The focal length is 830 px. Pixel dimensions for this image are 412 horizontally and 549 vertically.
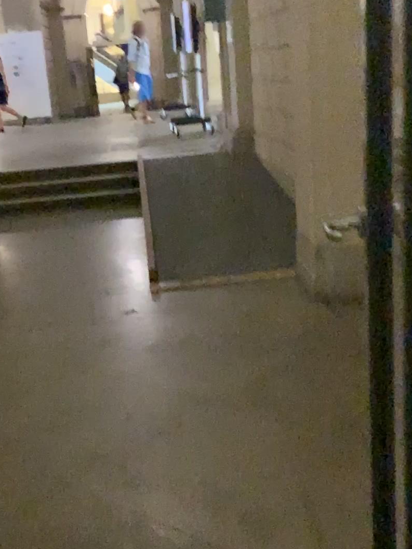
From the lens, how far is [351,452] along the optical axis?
3.03 m

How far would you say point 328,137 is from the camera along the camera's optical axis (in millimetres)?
4662

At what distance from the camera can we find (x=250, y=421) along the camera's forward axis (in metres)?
3.32

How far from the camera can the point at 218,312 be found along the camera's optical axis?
4.71 m

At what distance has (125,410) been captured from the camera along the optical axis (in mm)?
3498

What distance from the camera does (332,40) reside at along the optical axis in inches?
178

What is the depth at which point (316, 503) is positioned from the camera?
2694 mm

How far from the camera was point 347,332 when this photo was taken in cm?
430

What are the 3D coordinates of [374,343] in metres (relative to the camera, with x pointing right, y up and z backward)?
(0.40, -0.16, -1.98)

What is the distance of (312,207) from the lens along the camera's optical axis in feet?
16.1
